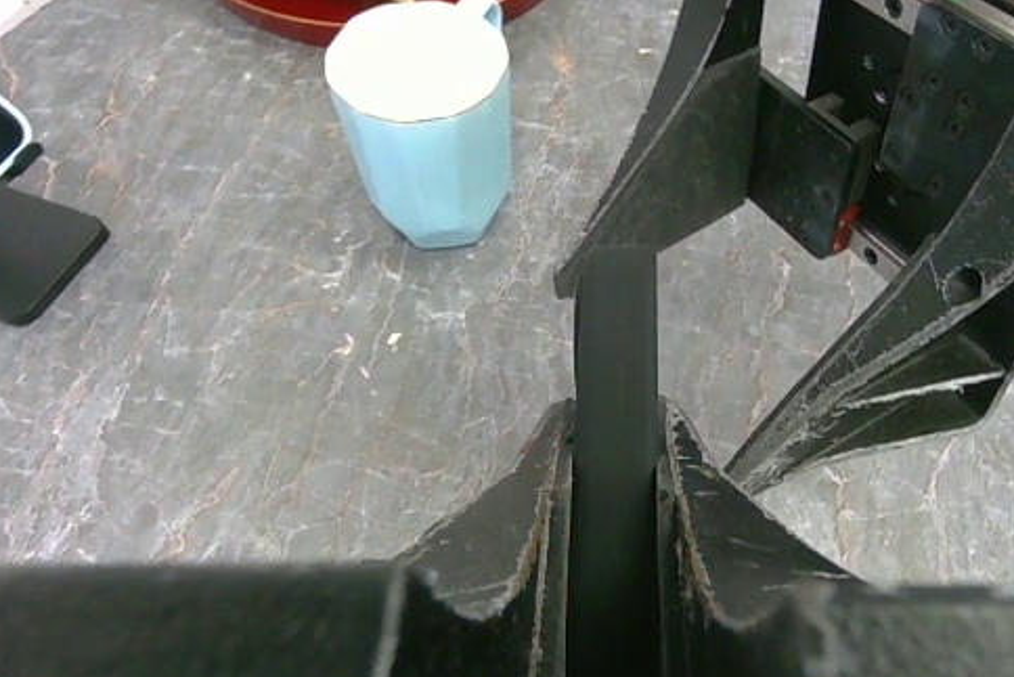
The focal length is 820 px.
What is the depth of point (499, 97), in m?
0.38
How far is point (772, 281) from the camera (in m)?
0.46
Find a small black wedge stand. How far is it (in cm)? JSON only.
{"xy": [17, 252], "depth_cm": 42.8}
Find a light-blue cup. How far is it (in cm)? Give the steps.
Pixel: (417, 70)
Edges: (408, 3), (443, 246)
Apparent size = √((443 − 408)² + (246 − 3)²) = 246 px
True size ≈ 12.1 cm
Depth = focal length × true size / apparent size = 820 × 12.1 / 246 = 40.3 cm
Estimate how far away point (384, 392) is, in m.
0.41
